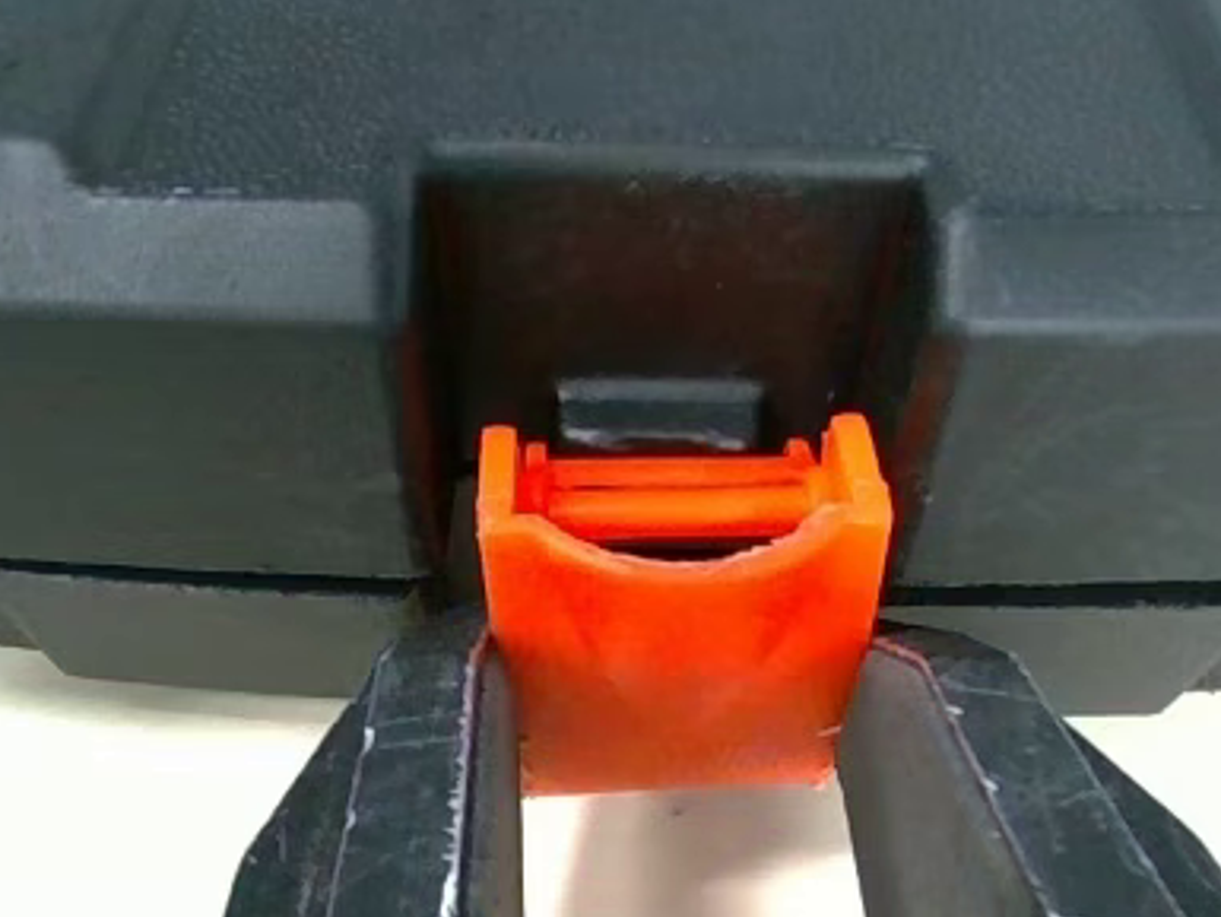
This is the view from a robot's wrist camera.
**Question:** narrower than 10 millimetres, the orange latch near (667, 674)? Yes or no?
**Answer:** No

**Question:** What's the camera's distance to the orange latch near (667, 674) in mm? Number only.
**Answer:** 90

